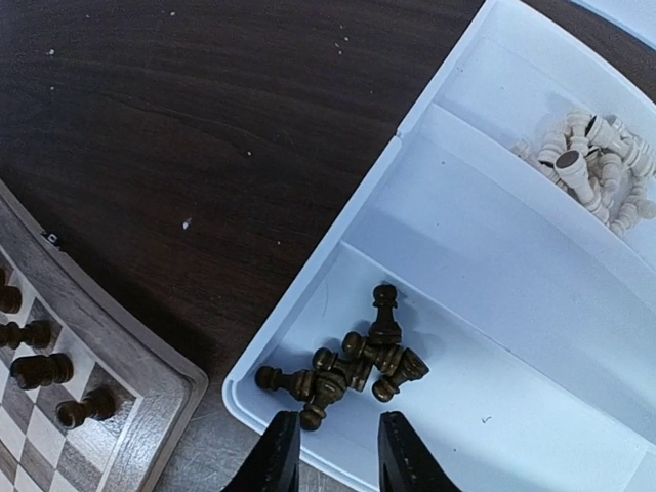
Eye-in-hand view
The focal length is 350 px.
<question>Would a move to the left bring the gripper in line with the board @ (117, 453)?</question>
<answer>Yes</answer>
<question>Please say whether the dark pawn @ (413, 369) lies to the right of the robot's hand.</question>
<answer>Yes</answer>
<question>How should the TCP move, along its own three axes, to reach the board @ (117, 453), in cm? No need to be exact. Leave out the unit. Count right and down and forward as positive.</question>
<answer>(-12, 7, 2)</answer>
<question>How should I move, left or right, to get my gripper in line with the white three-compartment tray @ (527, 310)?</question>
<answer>right</answer>
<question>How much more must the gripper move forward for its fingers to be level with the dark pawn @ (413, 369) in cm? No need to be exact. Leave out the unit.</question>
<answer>5</answer>
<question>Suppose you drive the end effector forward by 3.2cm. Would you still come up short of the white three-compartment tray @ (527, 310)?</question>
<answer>Yes</answer>
